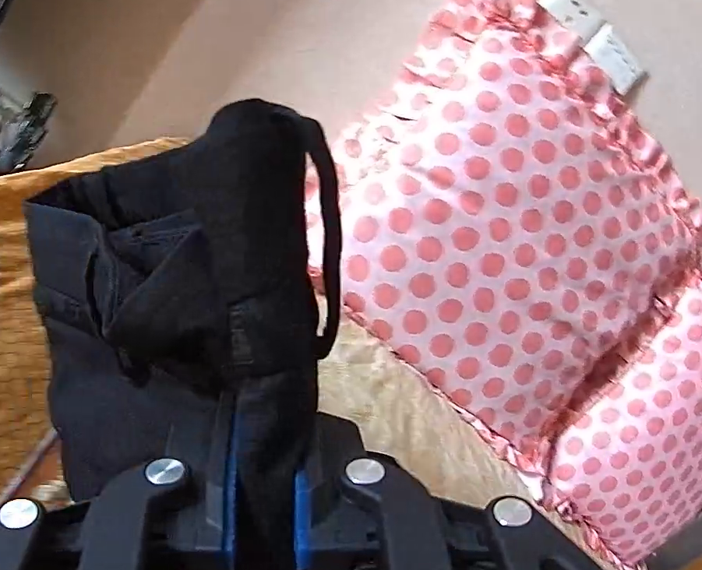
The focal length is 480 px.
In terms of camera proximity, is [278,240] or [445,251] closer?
[278,240]

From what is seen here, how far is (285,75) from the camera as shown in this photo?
60.2cm

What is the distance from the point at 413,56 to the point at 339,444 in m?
0.586

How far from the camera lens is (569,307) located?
564 mm

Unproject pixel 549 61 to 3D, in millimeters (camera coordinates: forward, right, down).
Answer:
(545, 272, -284)

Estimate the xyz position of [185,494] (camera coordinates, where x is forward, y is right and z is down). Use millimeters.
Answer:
(72, -26, 36)

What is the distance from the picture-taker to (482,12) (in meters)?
0.535

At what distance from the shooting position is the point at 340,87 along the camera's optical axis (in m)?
0.600

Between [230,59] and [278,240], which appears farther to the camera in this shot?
[230,59]

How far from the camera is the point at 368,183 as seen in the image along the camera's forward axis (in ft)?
1.797

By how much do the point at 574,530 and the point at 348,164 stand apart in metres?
0.631

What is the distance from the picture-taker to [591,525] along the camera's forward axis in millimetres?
637

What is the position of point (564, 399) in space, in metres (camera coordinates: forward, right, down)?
(0.616, 0.304, 0.159)

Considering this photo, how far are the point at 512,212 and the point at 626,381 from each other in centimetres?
34.3

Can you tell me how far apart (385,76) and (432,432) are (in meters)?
0.441

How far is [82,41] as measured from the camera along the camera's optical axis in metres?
0.585

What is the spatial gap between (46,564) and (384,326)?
0.513 meters

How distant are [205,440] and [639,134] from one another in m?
0.710

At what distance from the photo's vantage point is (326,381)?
0.427 meters

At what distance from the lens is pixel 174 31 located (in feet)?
1.922
